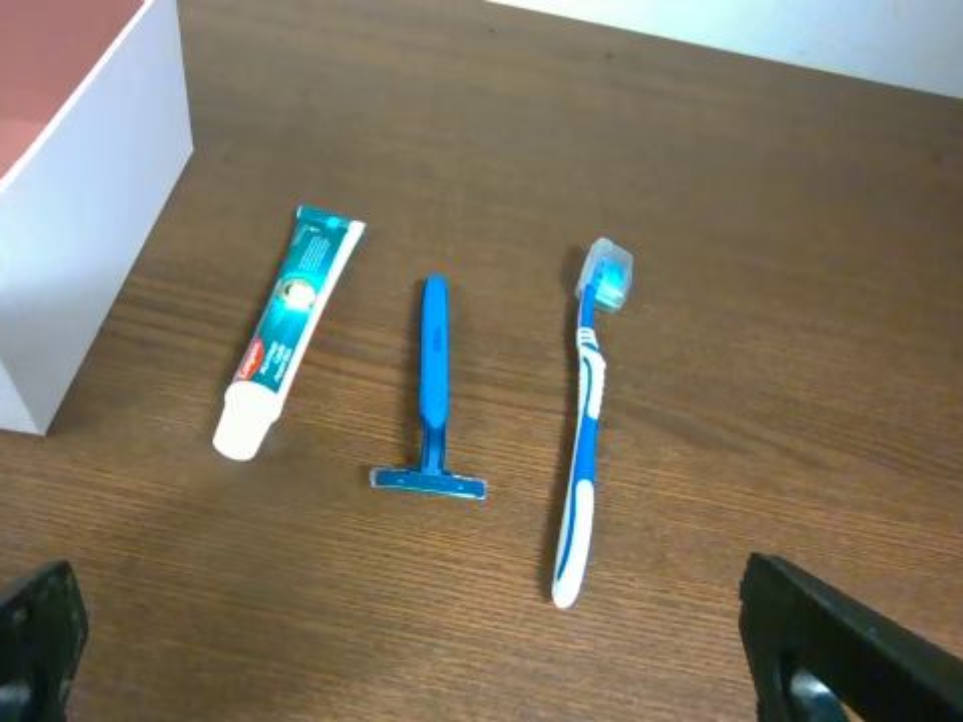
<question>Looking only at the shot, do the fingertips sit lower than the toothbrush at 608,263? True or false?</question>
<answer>True.</answer>
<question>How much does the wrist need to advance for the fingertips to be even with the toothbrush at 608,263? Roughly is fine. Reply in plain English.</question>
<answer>To be level with the toothbrush at 608,263, the gripper must still advance 25 centimeters.</answer>
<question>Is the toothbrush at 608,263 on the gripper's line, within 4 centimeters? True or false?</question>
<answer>False</answer>
